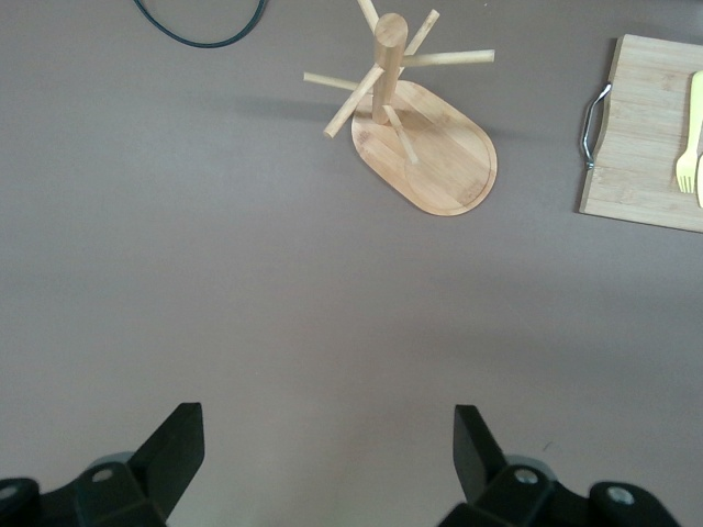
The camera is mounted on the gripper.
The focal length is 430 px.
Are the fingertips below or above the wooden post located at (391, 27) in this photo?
The fingertips appear below the wooden post located at (391, 27) in the photo.

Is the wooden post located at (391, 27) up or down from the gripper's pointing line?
It's up in the gripper's frame.

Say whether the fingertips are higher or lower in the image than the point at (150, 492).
The fingertips are higher in the image.

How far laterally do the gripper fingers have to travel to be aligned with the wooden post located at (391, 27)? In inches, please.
Estimate: 1.5 inches to the right.

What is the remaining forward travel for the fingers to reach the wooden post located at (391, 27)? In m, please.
About 0.169 metres along the axis.

